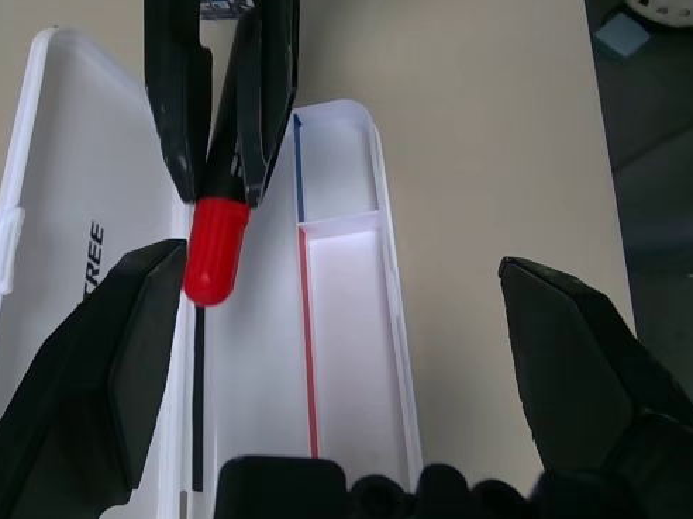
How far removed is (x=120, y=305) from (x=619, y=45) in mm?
1211

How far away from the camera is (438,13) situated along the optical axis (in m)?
0.276

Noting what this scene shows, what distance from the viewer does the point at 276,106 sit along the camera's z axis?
0.170 metres

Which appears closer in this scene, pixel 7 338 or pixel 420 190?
pixel 7 338

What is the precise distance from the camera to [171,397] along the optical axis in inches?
8.47

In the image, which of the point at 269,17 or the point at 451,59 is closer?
the point at 269,17

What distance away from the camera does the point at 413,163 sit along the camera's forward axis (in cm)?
25.0

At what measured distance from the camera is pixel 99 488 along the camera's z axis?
0.269ft

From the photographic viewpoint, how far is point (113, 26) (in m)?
0.325

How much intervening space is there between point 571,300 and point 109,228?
6.77 inches

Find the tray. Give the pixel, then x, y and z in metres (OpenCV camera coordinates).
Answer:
(342, 328), at (-0.002, 0.027, 0.225)

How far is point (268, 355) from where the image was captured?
0.226m

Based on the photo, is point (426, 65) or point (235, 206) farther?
point (426, 65)

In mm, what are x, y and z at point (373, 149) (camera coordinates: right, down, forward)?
(11, -49, 246)

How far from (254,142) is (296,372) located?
0.096 m

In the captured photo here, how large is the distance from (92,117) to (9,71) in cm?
17.6

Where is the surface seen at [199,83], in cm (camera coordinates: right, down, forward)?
(-4.8, -5.7, 17.5)

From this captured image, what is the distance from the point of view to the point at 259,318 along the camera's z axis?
233 millimetres
